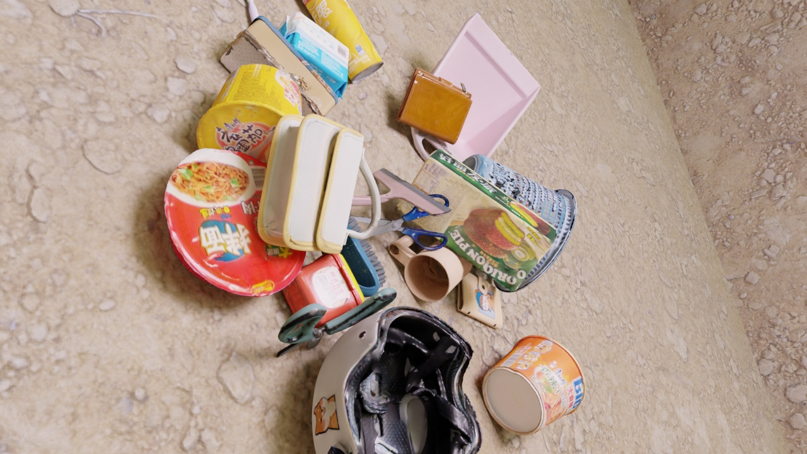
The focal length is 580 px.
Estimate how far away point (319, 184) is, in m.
0.703
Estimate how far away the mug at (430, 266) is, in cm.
97.9
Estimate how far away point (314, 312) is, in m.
0.697
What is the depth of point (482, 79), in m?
1.088
